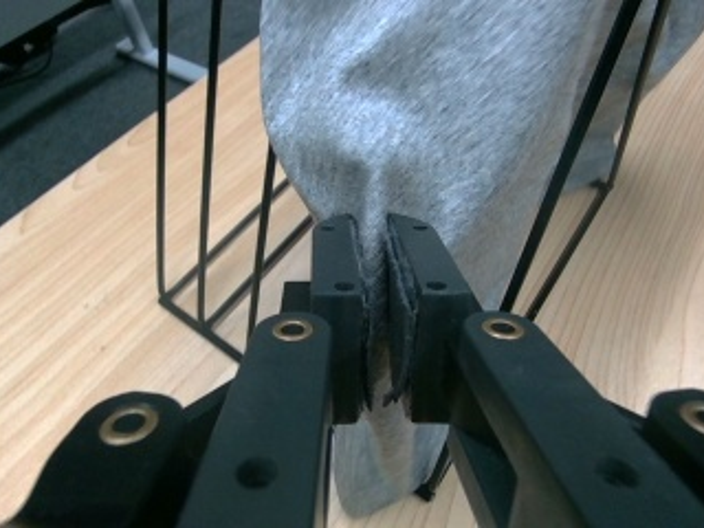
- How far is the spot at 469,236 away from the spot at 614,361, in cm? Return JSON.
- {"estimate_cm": 12.4}
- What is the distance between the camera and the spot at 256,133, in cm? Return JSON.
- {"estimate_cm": 32.4}
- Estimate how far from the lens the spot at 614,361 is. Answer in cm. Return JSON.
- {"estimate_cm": 21.2}
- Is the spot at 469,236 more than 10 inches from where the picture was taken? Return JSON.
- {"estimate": false}
